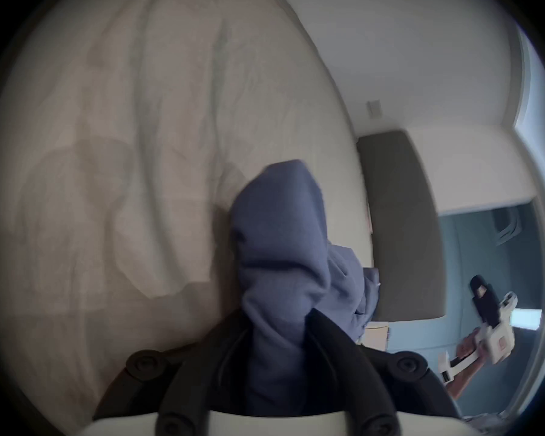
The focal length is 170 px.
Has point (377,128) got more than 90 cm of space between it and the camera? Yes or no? Yes.
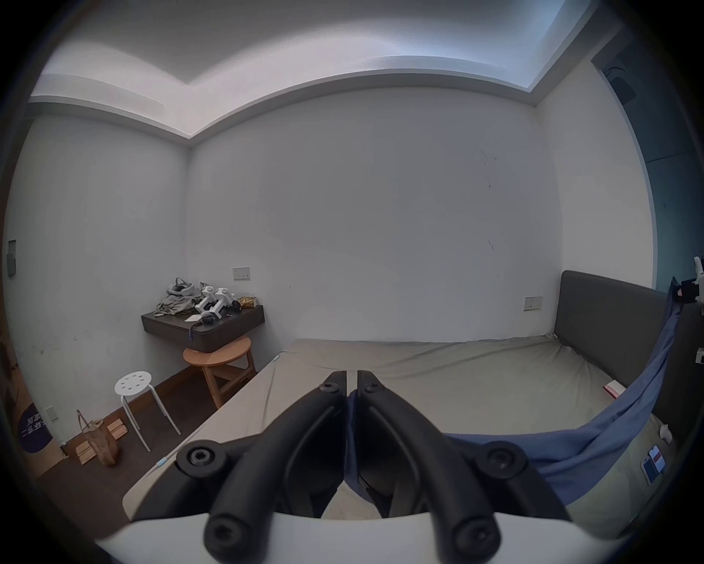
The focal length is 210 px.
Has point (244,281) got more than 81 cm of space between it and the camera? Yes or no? Yes.
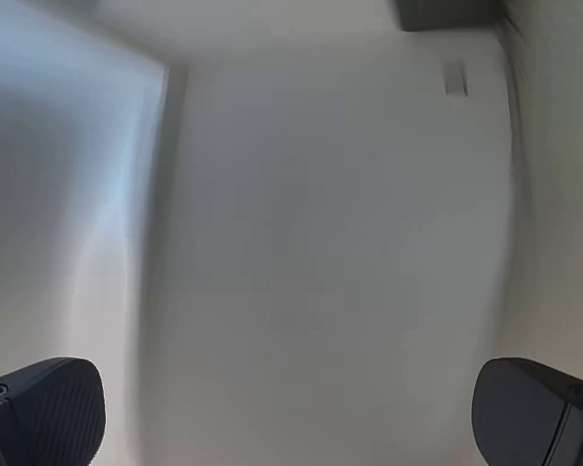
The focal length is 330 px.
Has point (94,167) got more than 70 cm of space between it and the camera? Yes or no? Yes.
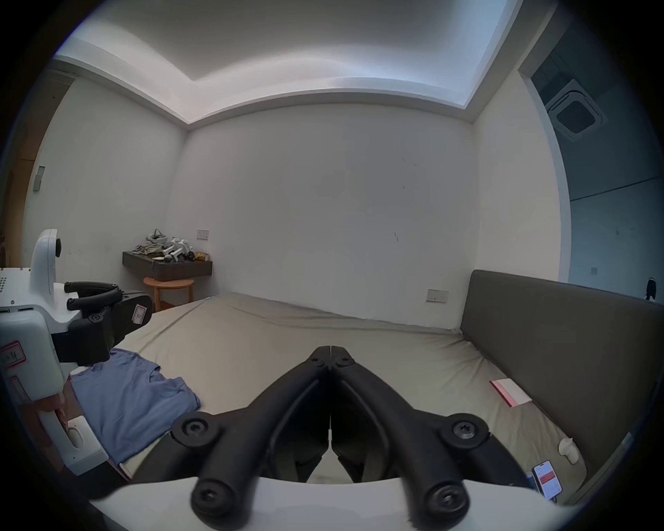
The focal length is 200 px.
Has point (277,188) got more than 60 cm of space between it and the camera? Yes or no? Yes.
